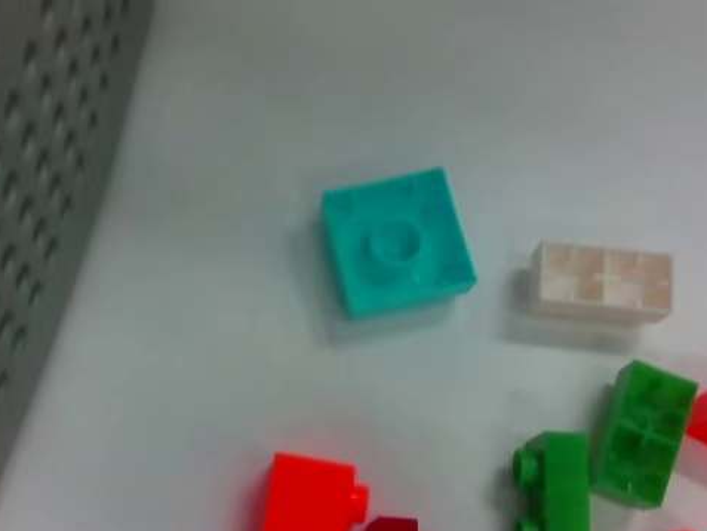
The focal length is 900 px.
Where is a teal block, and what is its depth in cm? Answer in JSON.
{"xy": [397, 242], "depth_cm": 22.5}
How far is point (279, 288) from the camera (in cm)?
22.9
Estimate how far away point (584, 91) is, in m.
0.24
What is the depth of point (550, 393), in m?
0.22
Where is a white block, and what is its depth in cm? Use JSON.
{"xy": [603, 278], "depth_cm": 21.9}
